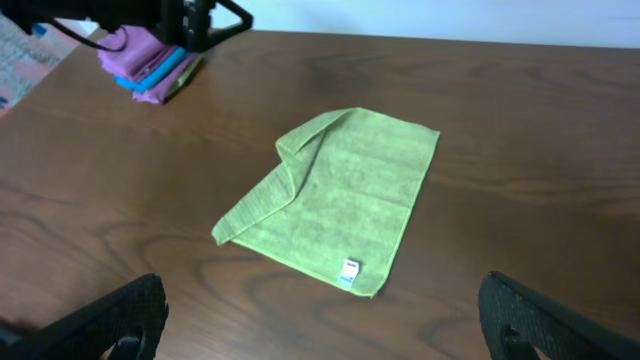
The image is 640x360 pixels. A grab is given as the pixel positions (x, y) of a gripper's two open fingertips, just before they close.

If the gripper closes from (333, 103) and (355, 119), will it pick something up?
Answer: No

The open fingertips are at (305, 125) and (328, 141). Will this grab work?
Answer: Yes

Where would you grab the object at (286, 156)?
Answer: [[277, 153], [322, 145]]

